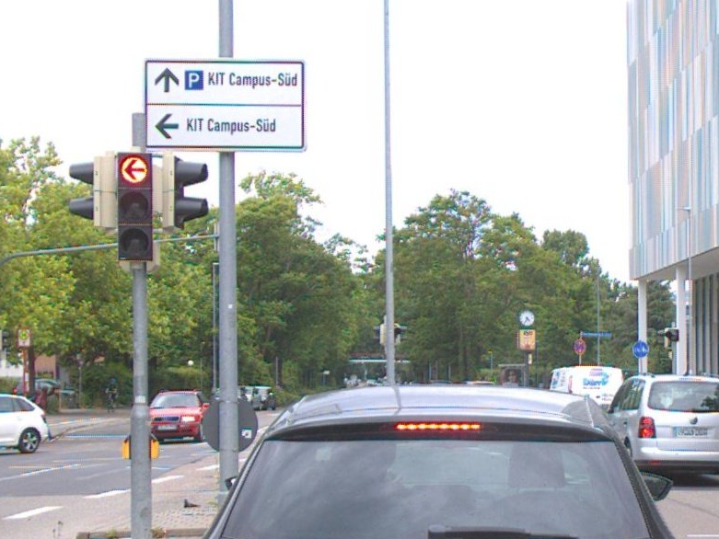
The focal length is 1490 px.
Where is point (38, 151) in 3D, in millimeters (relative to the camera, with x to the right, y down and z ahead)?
(-15638, -5471, 75623)

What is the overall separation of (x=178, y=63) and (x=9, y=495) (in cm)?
885

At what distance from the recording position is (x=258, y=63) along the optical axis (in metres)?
16.3

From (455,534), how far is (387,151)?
128ft

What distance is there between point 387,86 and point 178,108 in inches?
1058

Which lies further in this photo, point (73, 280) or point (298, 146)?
point (73, 280)

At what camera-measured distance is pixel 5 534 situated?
16.4 meters

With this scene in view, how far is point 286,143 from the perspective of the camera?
16.3m

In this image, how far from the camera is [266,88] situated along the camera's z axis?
16304mm

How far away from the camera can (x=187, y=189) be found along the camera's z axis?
12.1 meters

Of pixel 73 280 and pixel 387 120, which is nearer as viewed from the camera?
pixel 387 120

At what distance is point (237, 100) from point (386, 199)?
26.4 meters

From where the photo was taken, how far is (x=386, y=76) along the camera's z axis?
1690 inches

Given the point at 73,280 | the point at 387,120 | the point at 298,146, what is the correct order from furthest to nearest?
the point at 73,280 → the point at 387,120 → the point at 298,146

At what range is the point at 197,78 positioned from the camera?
646 inches

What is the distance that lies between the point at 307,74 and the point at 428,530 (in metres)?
12.5

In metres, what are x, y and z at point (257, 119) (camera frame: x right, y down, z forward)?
(-1.07, -1.53, 16.28)

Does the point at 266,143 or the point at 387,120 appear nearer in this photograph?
the point at 266,143

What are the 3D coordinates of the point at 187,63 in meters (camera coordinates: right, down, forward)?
(-1.82, -2.10, 16.45)

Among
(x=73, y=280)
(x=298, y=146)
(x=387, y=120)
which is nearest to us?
(x=298, y=146)

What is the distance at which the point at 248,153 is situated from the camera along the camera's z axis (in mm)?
16288

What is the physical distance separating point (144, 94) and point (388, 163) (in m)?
26.6

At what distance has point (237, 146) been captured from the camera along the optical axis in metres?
16.3
